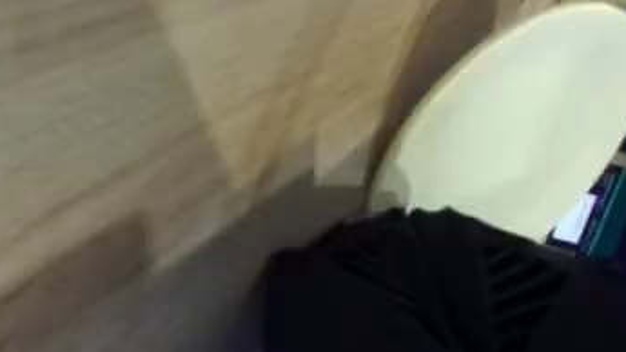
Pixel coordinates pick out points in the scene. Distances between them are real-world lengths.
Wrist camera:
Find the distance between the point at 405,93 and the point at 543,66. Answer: Close to 1.8 inches.
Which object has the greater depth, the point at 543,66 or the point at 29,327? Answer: The point at 543,66 is deeper.
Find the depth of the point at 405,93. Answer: 7.3 inches.
